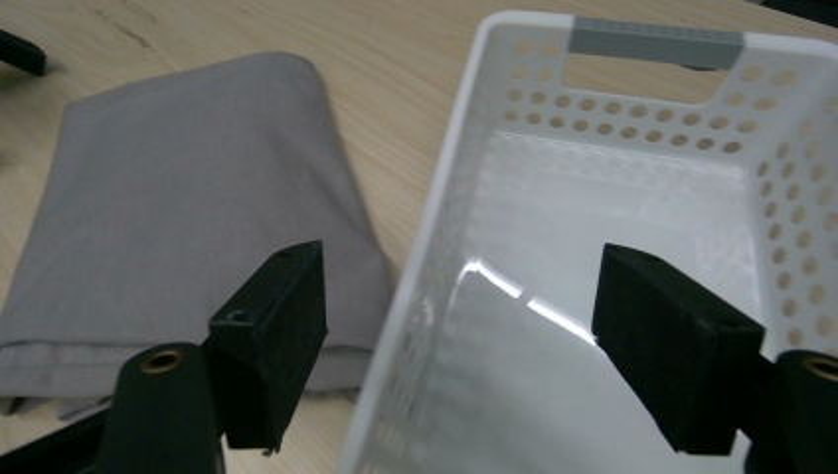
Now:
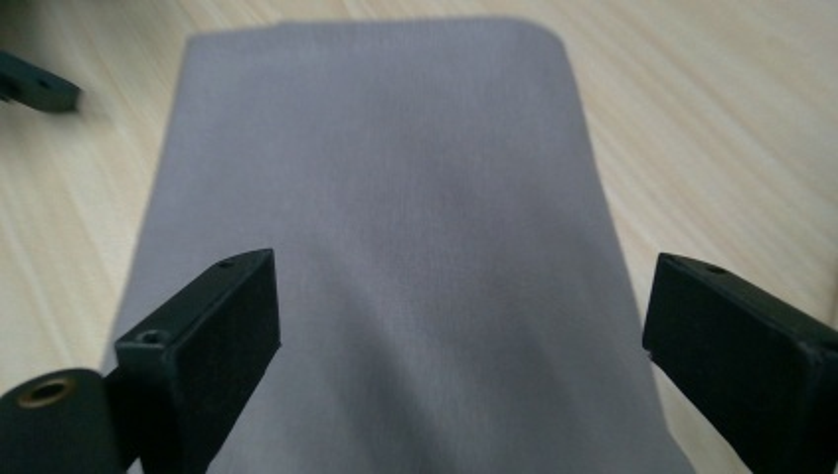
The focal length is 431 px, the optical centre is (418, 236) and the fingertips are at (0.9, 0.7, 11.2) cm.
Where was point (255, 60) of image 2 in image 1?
[109, 106]
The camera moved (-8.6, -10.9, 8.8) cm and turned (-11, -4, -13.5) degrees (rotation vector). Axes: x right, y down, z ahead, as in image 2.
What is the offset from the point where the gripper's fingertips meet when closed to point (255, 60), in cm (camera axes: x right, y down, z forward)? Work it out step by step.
Same point in image 1: (109, 106)
Lens distortion: small
Without the rotation = (109, 106) rotated by (11, 4, 13.5) degrees = (175, -53)
Disparity in y = -53 - 60 = -113 px
Pixels from centre = -53 - 236 = -289 px
Depth = (focal length * move down - pixels from centre * move ahead) / disparity = (431 * (-10.9) - (-289) * 8.8) / (-113) = (-4697.9 - (-2543.2)) / (-113) = -2154.7 / (-113) = 19.1 cm
Right of the camera = (x - centre x) * depth / focal length = (255 - 418) * 19.1 / 431 = -7.2 cm
Down from the camera = (y - centre y) * depth / focal length = (60 - 236) * 19.1 / 431 = -7.8 cm
From the fingertips = (right, down, depth) - fingertips = (-7.2, -7.8, 19.1) - (0.9, 0.7, 11.2) = (-8.1, -8.5, 7.9) cm
Between the fingers? no
